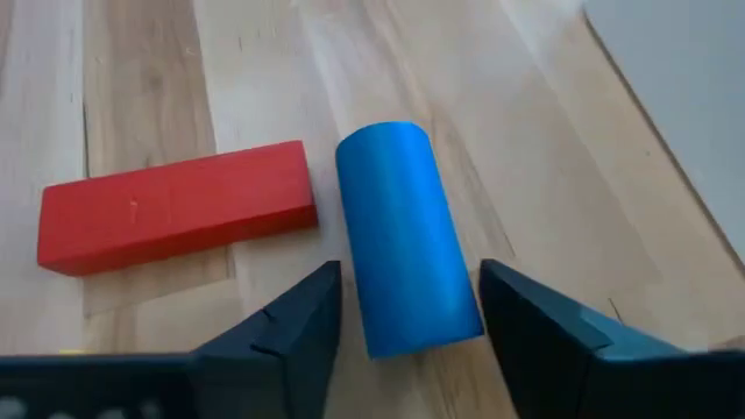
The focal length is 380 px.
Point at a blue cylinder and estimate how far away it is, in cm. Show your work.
Position in the image: (414, 292)
Opposite edges: (371, 125), (427, 346)
Span in the image = √((427 - 371)² + (346 - 125)²) = 228 px
Real span ≈ 6.2 cm
Distance = focal length · real span / span in the image = 380 · 6.2 / 228 = 10.3 cm
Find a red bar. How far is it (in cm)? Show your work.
Position in the image: (151, 214)
Opposite edges: (39, 235), (310, 185)
Span in the image = √((310 - 39)² + (235 - 185)²) = 276 px
Real span ≈ 7.7 cm
Distance = focal length · real span / span in the image = 380 · 7.7 / 276 = 10.6 cm
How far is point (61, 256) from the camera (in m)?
0.104
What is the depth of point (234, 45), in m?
0.158
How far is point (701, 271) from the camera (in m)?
0.132
